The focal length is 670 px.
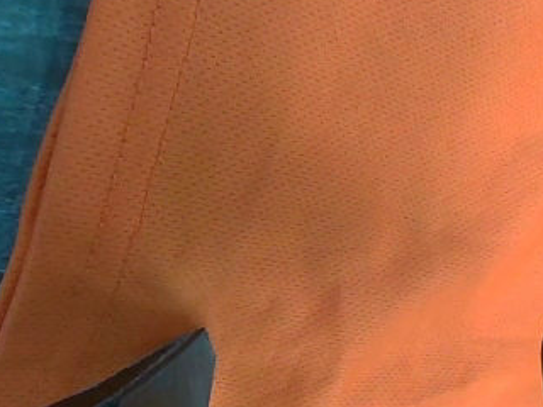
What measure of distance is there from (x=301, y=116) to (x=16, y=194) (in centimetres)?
5.8

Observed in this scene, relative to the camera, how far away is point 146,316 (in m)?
0.146

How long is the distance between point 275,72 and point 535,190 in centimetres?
8.8

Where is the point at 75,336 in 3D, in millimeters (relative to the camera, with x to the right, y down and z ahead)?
(-39, 27, 141)

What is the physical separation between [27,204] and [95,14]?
37mm

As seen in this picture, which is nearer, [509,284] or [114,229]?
[114,229]

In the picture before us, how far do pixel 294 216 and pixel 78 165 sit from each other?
0.047 metres

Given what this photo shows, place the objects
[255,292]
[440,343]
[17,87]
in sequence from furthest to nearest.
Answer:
[440,343], [255,292], [17,87]

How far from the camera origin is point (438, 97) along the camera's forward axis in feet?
0.524

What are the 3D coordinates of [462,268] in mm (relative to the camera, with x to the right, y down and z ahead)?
(53, 18, 181)

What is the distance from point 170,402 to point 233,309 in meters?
0.036

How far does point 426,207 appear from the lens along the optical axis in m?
0.169

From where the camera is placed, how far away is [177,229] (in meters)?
0.143

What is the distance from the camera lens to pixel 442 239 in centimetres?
17.4

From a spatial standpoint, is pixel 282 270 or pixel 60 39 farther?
pixel 282 270

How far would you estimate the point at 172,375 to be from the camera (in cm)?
12.3

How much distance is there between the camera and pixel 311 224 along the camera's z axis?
156 mm

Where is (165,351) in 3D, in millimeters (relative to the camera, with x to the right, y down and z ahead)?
(-20, 28, 129)

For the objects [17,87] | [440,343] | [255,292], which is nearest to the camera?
[17,87]

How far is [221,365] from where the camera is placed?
6.17 inches

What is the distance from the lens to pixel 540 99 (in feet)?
0.566

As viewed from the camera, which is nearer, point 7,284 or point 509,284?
point 7,284

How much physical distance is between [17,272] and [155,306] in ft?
0.090
